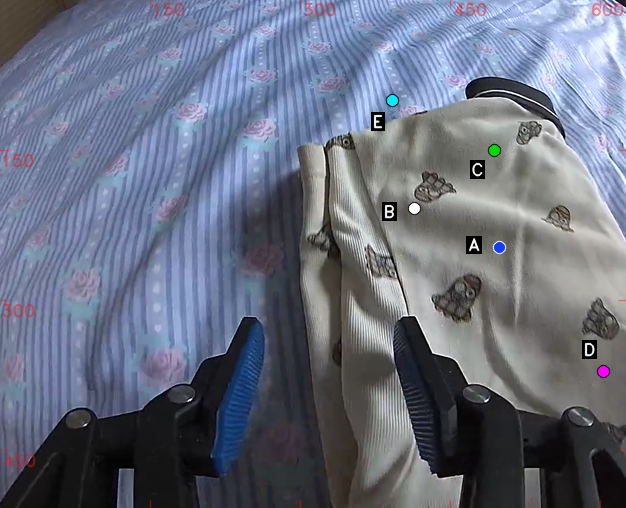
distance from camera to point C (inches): 6.3
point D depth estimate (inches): 4.5
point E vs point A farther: point E
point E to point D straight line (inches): 8.2
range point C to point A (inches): 2.0
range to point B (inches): 6.4
